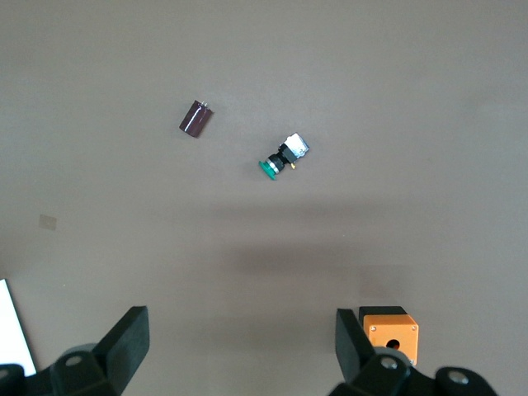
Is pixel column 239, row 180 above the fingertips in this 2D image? yes
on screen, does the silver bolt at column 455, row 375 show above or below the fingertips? below
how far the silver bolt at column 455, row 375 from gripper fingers 9.7 centimetres
